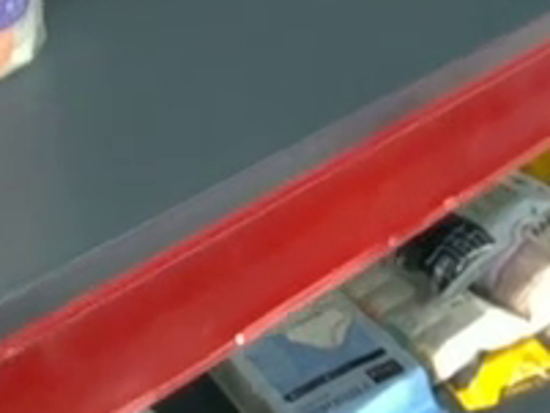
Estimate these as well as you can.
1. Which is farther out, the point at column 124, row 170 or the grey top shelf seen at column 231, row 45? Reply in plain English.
Between the point at column 124, row 170 and the grey top shelf seen at column 231, row 45, the object deeper in the scene is the grey top shelf seen at column 231, row 45.
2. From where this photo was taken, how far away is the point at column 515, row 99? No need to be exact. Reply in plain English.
Relative to the camera, the point at column 515, row 99 sits at a depth of 35 cm.
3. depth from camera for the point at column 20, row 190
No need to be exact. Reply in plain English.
The camera sees the point at column 20, row 190 at a depth of 27 cm.
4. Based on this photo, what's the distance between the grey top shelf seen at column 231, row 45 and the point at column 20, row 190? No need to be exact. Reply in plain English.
Taking depth into account, the grey top shelf seen at column 231, row 45 and the point at column 20, row 190 are 10 cm apart.
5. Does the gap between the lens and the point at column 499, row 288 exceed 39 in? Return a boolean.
False
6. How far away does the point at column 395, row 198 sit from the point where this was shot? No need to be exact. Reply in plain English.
The point at column 395, row 198 has a depth from the camera of 32 cm.
